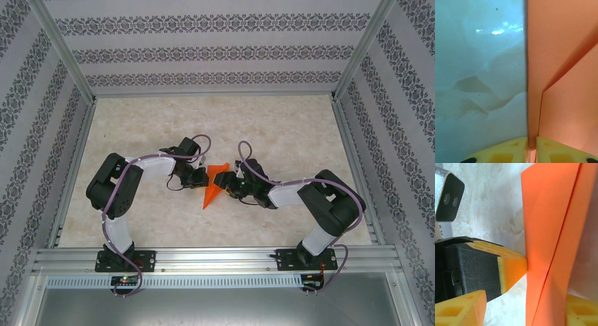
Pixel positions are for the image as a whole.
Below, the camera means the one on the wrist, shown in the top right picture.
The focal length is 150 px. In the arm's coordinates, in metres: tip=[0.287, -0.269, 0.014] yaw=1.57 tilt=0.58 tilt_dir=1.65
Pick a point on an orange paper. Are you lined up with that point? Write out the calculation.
Orange paper: at (588, 92)
Where the gripper would land: (530, 141)
Error right in the picture ~ 0.045 m
Error up in the picture ~ 0.027 m
Picture right, in the arm's axes = (cos(yaw), sin(yaw)) = (cos(1.57), sin(1.57)) = (0.001, 1.000)
Picture up, in the arm's axes = (-sin(yaw), cos(yaw)) = (-1.000, 0.001)
Move = error right * picture right + error up * picture up = 0.045 * (0.001, 1.000) + 0.027 * (-1.000, 0.001) = (-0.027, 0.045) m
New position = tip + move = (0.287, -0.269) + (-0.027, 0.045) = (0.260, -0.224) m
Distance to move = sqrt((-0.027)**2 + 0.045**2) = 0.052 m
Lined up (within 0.02 m)? 0.052 >= 0.02, so no
